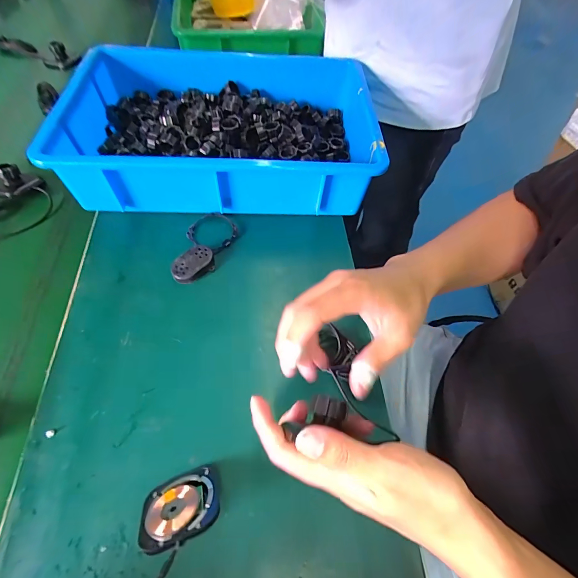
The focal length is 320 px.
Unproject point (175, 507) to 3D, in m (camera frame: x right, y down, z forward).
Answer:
(-0.090, 0.173, 0.255)

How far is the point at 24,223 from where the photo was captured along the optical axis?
43.2 cm

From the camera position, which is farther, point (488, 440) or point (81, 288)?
point (81, 288)

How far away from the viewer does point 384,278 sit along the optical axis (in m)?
0.247

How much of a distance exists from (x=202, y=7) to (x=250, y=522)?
0.925m

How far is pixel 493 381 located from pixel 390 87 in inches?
18.34

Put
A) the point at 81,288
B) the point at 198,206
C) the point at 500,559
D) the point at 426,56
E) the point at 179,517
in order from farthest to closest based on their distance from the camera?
the point at 426,56 → the point at 198,206 → the point at 81,288 → the point at 179,517 → the point at 500,559

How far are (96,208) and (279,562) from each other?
1.471 ft

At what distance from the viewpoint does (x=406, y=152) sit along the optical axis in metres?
0.592

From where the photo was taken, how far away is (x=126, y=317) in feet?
1.181

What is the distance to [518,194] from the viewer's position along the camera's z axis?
340 millimetres

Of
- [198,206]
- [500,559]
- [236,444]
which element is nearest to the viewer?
[500,559]

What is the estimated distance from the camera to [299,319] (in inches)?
8.59

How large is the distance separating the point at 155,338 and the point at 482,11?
23.55 inches

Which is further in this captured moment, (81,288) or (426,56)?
(426,56)

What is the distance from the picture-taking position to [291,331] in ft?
0.725

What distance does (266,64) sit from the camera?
1.681ft

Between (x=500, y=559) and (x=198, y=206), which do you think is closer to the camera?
(x=500, y=559)

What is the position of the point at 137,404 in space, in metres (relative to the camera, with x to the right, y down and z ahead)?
(-0.148, 0.112, 0.314)

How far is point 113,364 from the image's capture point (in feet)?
1.090

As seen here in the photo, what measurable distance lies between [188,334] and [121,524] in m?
0.172

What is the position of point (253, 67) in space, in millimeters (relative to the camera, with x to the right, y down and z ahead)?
(-57, -355, 516)

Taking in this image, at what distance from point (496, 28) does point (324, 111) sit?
25.6 cm
